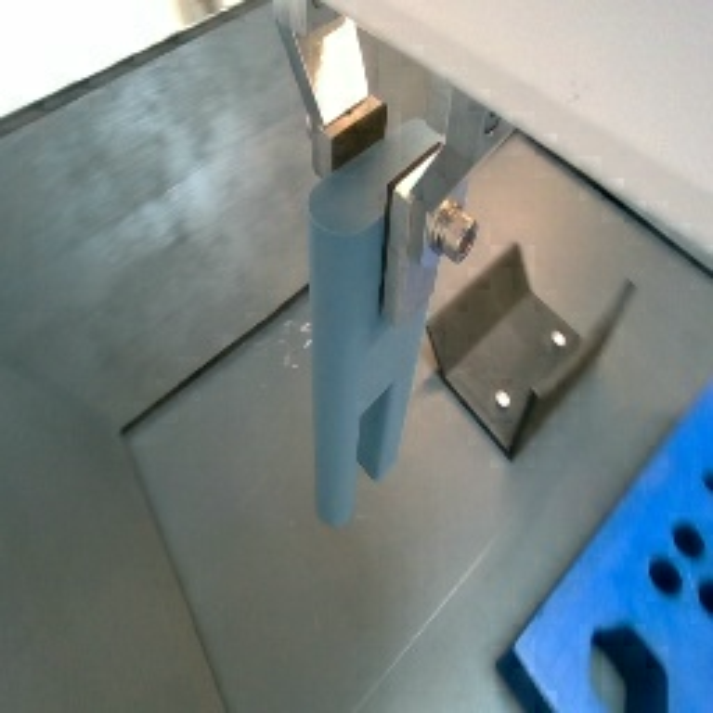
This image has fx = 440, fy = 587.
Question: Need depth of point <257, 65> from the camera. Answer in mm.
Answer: Approximately 419 millimetres.

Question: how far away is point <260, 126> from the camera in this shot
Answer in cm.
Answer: Approximately 42.1 centimetres.

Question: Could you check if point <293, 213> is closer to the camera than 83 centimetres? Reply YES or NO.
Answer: YES.

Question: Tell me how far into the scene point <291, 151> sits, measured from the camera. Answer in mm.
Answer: Approximately 433 millimetres.

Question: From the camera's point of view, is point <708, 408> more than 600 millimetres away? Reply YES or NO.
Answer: NO.

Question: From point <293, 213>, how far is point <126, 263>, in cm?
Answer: Approximately 15.7 centimetres.

